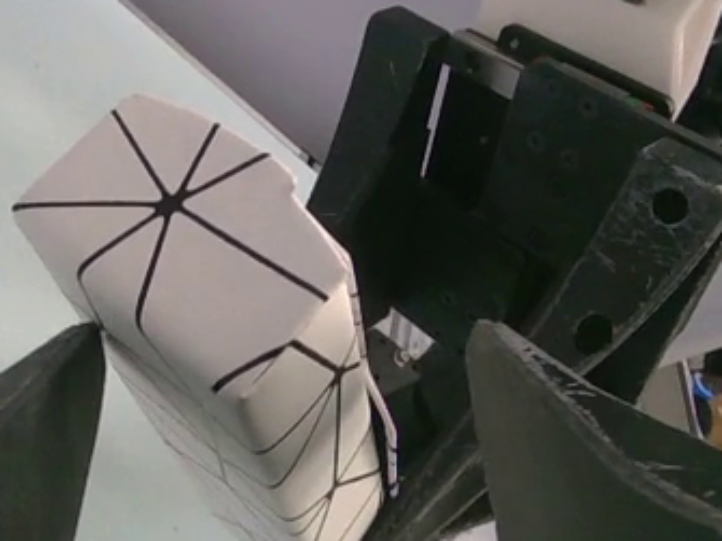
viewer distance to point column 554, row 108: 209 millimeters.
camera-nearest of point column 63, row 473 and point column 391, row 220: Point column 63, row 473.
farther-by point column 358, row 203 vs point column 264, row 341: 112 millimeters.
